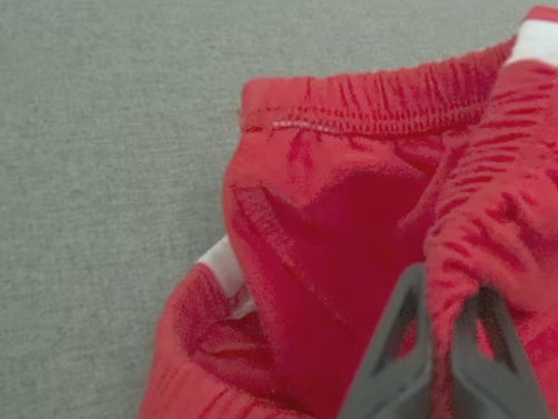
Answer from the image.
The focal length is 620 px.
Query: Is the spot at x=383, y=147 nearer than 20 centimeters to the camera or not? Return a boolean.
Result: true
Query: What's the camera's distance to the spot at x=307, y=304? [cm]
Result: 15.7
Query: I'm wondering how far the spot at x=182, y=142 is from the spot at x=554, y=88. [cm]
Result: 14.3
